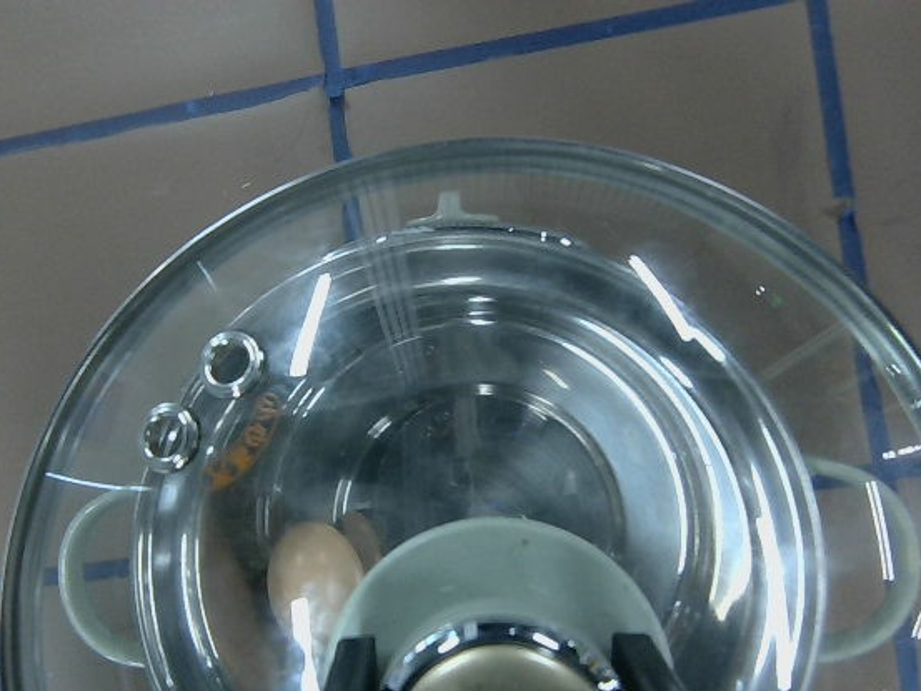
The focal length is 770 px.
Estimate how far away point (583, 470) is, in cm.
29.3
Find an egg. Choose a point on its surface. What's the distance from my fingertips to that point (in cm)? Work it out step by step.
Where the fingertips would meet: pixel (491, 678), depth ≈ 16.0 cm
Egg: pixel (315, 566), depth ≈ 28.0 cm
Forward = object depth - fingertip depth = 28.0 - 16.0 = 12.0 cm
Right of the fingertips ≈ -5.5 cm
Down from the fingertips ≈ 0.3 cm
Distance = sqrt(forward^2 + right^2 + down^2) = sqrt(12.0^2 + (-5.5)^2 + 0.3^2) = 13.2 cm
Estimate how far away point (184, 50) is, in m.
0.414
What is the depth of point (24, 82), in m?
0.426
